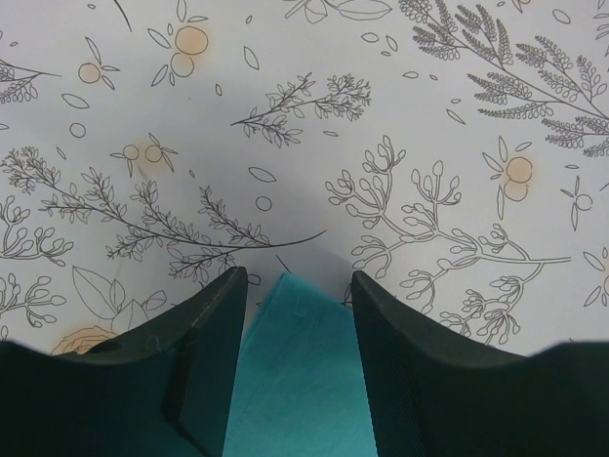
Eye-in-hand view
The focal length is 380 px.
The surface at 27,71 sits 14.9 centimeters from the camera.
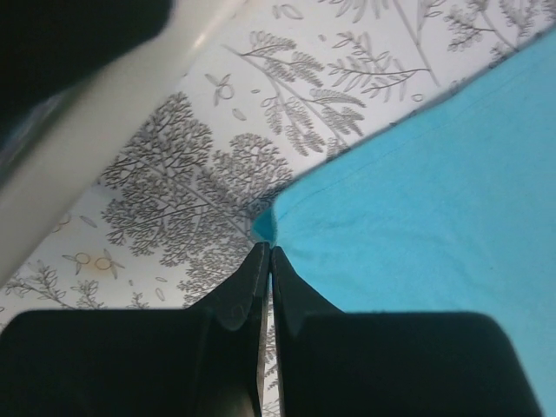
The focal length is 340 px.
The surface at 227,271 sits 18.1 centimeters from the camera.
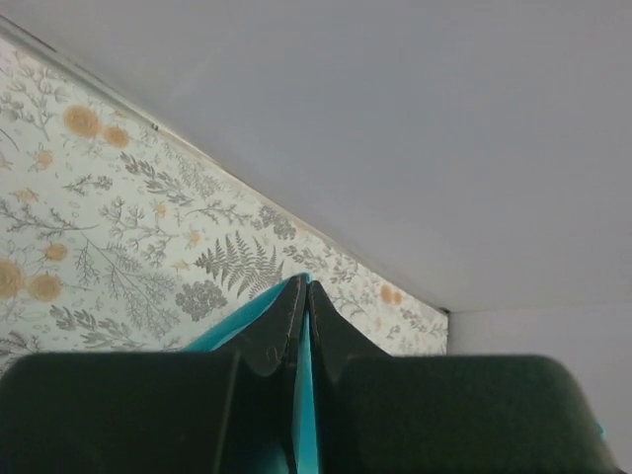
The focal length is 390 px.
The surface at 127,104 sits 51.0 centimeters from the camera.
